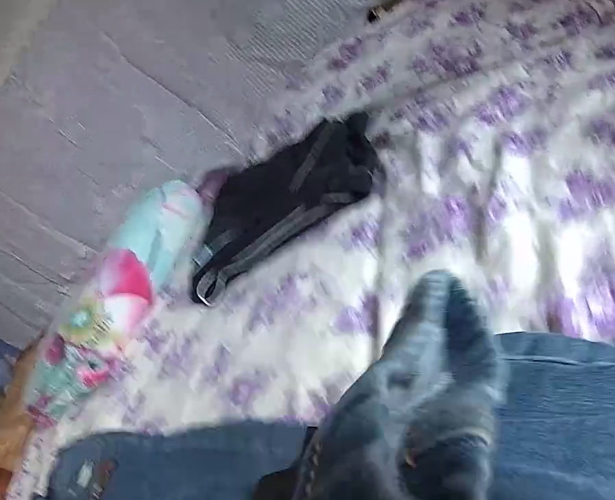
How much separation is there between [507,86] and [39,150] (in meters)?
0.916

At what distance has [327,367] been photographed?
250mm

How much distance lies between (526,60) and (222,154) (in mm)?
585

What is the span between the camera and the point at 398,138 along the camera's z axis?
0.455 m

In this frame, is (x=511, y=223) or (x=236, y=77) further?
(x=236, y=77)

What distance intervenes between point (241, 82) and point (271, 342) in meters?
0.544

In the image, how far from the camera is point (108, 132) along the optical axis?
31.24 inches

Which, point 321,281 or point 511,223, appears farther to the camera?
point 321,281

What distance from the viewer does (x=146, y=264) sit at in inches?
25.91

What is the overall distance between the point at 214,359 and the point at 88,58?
2.295 ft

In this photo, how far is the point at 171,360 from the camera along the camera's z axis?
1.503 ft

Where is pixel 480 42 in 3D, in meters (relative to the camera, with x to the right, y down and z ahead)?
(0.202, -0.269, 0.452)

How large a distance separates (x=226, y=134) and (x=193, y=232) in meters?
0.198

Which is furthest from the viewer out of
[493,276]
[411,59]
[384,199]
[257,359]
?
[411,59]

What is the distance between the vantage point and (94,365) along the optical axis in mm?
542

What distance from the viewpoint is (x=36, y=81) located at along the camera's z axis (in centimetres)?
72.7

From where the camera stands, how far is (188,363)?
415 mm

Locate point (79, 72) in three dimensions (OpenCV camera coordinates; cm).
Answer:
(-46.8, -38.4, 72.2)

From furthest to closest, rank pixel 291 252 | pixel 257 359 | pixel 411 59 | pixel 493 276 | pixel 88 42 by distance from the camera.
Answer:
1. pixel 88 42
2. pixel 411 59
3. pixel 291 252
4. pixel 257 359
5. pixel 493 276

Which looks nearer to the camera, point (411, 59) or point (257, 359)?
point (257, 359)

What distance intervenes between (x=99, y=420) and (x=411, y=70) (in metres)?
0.597

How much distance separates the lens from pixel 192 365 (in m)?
0.406

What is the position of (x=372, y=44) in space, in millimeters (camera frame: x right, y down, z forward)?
(85, -304, 563)
